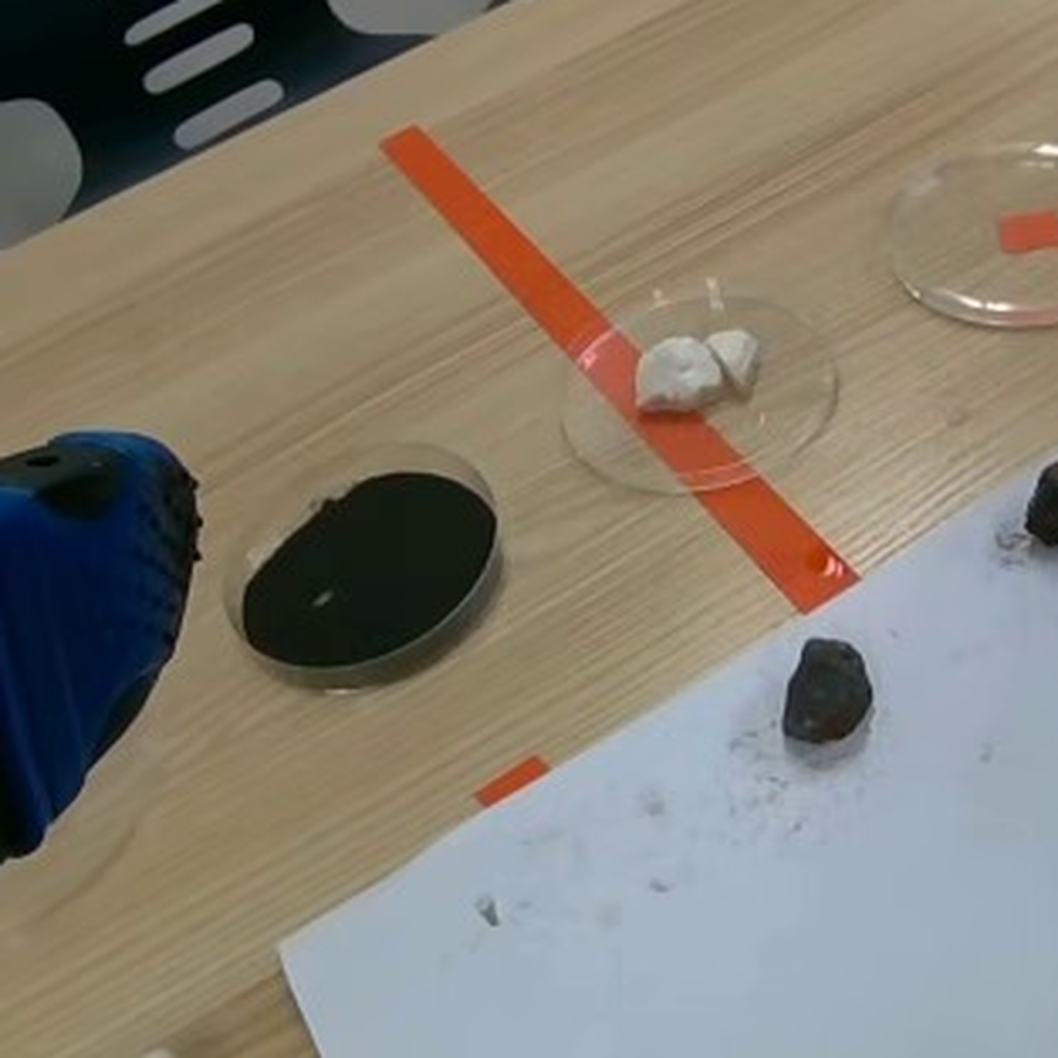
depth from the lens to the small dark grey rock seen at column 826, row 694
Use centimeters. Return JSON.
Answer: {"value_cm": 33.7}
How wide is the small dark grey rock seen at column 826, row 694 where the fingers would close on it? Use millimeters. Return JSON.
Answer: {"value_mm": 22}
